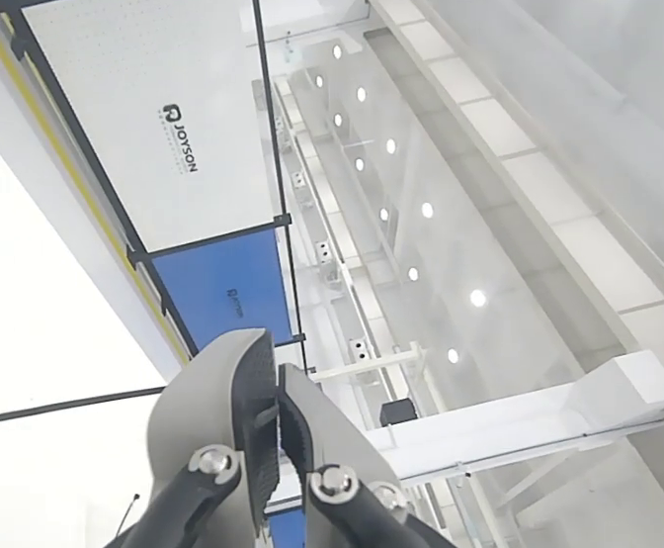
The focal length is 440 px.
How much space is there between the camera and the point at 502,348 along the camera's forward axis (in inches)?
156.98

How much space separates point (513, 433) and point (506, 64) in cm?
319.5

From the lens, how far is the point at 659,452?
2.93 meters

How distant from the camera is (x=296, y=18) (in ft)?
16.62

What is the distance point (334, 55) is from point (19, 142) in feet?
15.98

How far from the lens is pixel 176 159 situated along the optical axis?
175.4 cm

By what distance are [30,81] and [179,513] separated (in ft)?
6.21

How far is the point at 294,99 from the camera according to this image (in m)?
5.72

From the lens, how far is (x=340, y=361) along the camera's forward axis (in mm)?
4562

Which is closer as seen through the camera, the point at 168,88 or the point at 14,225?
the point at 14,225

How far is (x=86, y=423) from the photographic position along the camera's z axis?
40.8cm

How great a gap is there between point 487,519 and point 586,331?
6.627 ft

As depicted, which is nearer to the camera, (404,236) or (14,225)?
(14,225)

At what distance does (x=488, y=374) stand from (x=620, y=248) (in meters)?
1.44

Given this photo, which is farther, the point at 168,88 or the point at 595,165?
the point at 595,165

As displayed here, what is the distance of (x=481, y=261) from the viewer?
4194 millimetres

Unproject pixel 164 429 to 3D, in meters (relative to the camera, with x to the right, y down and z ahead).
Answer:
(-0.040, 0.037, 0.094)

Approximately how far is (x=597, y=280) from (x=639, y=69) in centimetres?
153.3

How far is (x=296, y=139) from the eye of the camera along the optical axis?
544.6cm

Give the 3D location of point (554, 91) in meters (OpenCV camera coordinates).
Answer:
(1.671, -1.359, 4.041)

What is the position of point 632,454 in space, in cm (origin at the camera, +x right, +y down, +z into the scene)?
(191.5, 121.2, 307.4)

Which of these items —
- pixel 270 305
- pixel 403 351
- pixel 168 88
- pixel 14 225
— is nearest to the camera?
pixel 14 225

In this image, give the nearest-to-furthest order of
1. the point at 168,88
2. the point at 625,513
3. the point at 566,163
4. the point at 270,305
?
the point at 168,88 < the point at 270,305 < the point at 625,513 < the point at 566,163
